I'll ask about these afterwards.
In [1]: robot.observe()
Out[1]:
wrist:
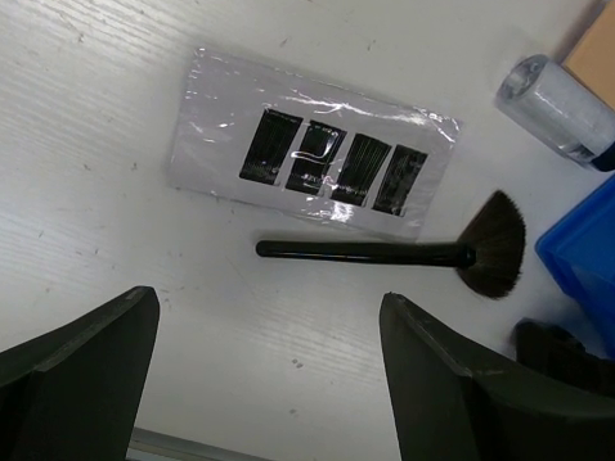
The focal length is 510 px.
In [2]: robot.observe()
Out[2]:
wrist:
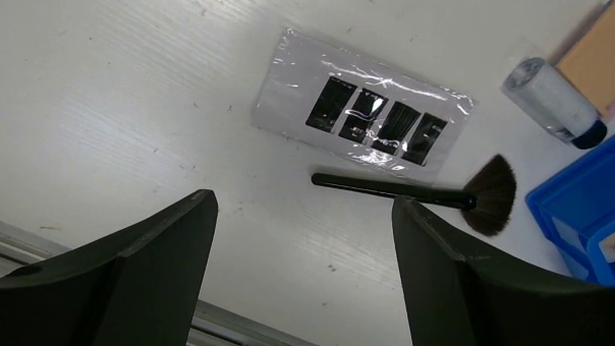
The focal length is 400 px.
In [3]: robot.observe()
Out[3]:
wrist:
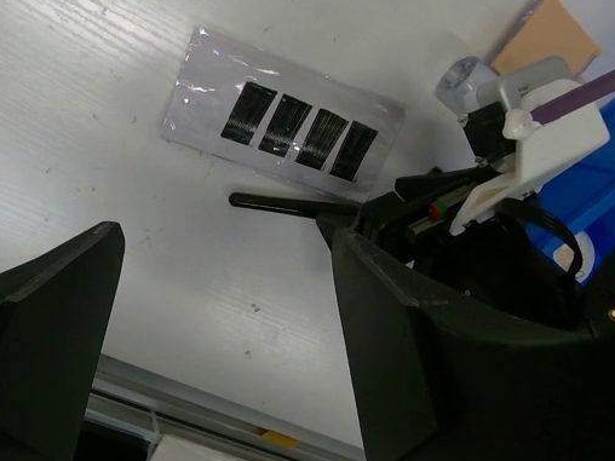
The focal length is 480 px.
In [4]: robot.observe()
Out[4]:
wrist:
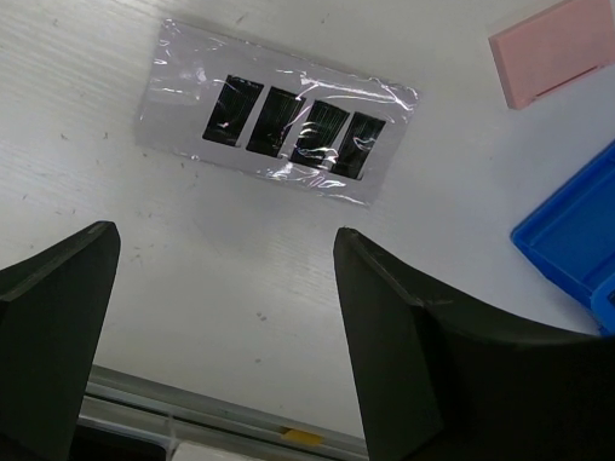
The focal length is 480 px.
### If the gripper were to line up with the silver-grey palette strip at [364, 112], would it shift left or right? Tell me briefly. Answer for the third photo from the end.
My answer: right.

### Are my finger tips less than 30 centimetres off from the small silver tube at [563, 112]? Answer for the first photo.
Yes.

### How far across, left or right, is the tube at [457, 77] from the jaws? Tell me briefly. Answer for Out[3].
Looks like 16.3 centimetres right.

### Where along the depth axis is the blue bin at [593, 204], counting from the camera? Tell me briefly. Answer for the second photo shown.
Close to 32.4 centimetres.

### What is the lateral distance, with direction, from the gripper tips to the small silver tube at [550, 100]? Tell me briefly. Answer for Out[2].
Something like 18.8 centimetres right.

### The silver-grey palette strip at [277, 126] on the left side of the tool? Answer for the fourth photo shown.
No.

